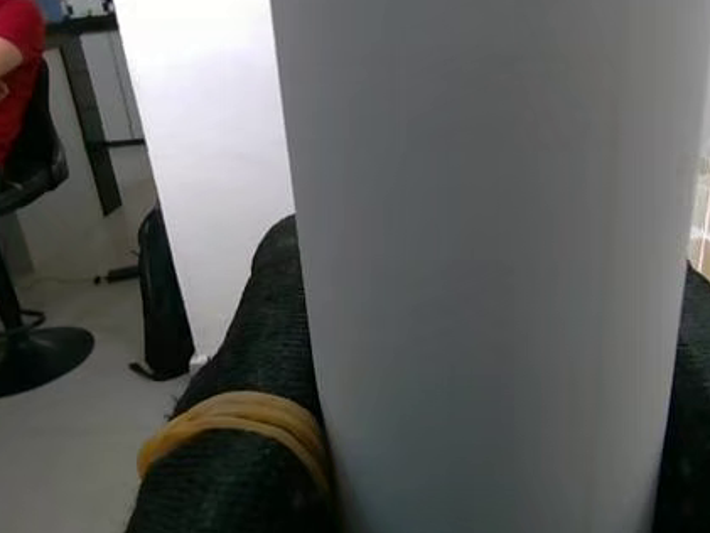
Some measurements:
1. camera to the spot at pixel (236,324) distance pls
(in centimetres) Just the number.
7.2
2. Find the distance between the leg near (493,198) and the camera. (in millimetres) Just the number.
54
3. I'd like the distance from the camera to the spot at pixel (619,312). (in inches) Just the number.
2.2
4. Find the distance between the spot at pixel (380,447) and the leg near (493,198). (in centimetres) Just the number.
2.3
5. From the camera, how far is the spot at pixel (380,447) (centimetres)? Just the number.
5.9
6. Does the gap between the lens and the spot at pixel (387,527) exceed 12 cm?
No
